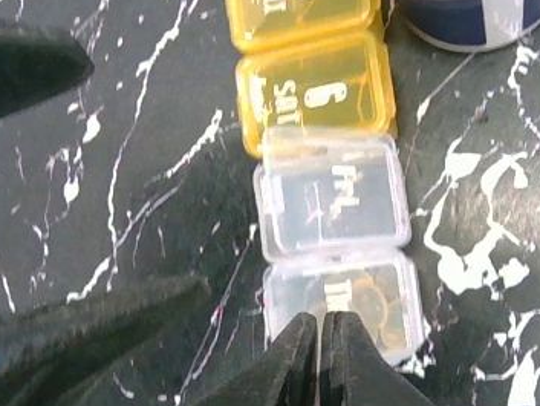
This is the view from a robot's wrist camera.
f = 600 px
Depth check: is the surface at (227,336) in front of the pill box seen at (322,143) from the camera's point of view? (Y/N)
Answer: N
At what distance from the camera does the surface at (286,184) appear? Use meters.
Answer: I'd say 0.162 meters.
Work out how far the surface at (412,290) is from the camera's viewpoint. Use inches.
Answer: 5.8 inches.
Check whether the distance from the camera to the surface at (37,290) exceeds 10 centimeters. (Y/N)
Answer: Y
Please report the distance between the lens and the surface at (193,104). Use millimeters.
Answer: Its depth is about 202 millimeters.
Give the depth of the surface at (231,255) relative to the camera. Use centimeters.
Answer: Roughly 19.1 centimeters from the viewpoint.
